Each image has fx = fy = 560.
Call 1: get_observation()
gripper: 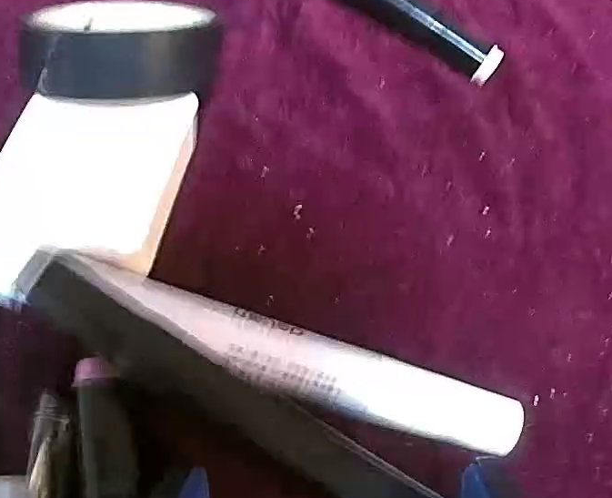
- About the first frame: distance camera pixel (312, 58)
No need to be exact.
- about 184 mm
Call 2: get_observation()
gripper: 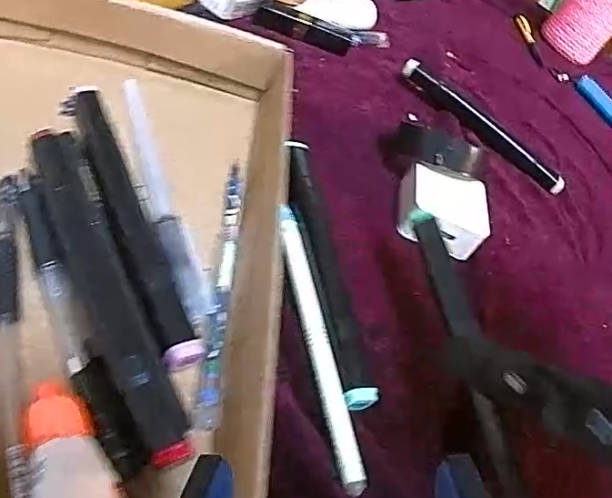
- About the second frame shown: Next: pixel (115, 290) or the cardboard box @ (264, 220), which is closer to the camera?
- pixel (115, 290)
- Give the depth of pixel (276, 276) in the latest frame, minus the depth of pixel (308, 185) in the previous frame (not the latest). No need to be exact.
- 30 mm
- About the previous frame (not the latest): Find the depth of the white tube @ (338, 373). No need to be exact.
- about 125 mm
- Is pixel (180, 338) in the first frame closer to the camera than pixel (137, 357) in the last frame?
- yes
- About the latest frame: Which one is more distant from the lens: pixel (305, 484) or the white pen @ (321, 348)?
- the white pen @ (321, 348)
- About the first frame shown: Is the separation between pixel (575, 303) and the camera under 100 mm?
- no
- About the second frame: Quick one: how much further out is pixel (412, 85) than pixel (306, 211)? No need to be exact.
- about 139 mm
